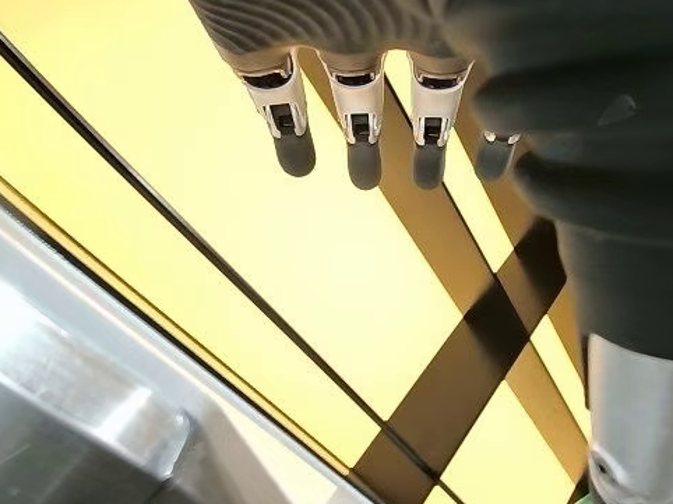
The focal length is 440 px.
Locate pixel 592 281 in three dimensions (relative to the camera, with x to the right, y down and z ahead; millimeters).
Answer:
(41, 5, 66)

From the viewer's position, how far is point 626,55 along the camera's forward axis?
0.048 m

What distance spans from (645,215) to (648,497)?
6.4 cm

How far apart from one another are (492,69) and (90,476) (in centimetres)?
25.3

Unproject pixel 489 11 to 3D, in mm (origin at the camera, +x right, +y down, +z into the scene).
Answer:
(19, -30, 55)

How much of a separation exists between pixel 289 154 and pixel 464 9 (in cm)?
10.7

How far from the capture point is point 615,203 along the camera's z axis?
56 mm

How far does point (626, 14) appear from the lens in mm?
46

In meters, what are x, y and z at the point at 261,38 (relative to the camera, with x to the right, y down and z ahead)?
(-0.014, -0.042, 0.090)

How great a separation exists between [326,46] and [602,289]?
6.7cm

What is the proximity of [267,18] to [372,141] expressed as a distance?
9.1 cm

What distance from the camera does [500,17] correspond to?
54mm

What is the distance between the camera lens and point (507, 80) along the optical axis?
0.060 m

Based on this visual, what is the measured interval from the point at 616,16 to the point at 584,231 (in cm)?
2.9

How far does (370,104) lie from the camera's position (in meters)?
0.153

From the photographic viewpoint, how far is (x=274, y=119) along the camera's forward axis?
0.483 feet

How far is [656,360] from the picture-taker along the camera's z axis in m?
0.065

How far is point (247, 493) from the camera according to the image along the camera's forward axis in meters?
0.205
